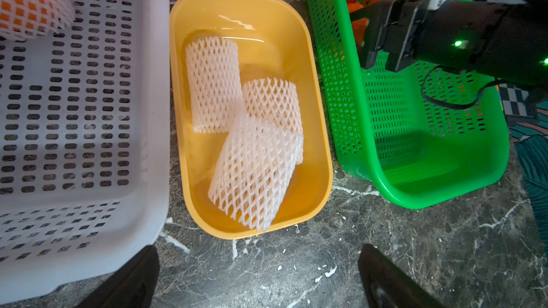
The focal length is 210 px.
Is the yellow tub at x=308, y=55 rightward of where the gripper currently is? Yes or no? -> Yes
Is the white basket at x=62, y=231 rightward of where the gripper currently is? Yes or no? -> No
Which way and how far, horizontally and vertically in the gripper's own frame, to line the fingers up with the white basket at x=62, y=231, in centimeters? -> 14.8 centimeters left, 4.2 centimeters down
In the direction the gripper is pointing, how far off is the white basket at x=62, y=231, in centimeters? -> 4.9 centimeters
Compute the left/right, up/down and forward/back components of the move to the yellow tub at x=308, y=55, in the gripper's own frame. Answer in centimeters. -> 6.4 centimeters right, 5.9 centimeters up, 20.5 centimeters forward
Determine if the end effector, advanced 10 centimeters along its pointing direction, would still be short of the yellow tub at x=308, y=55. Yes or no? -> Yes
